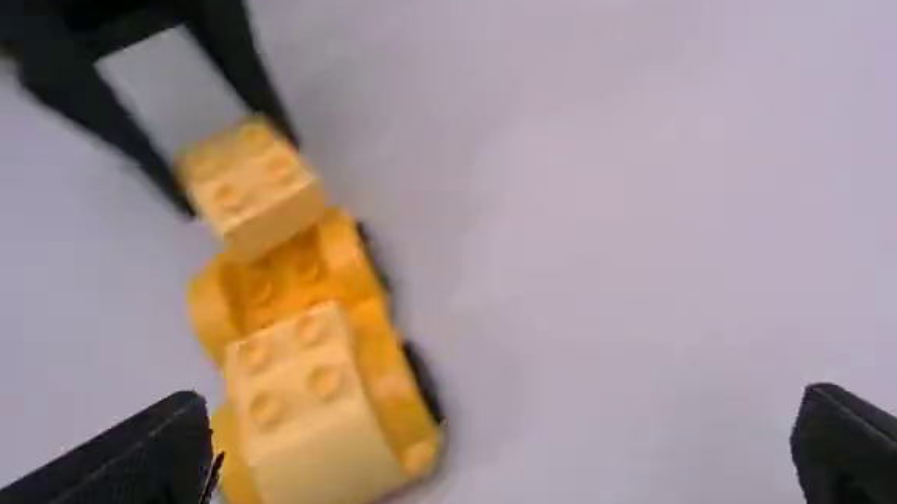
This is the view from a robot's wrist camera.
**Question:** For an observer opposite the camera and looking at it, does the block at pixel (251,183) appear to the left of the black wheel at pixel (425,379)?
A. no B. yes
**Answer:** A

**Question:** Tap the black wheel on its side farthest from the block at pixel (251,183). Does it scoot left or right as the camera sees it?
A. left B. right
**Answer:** A

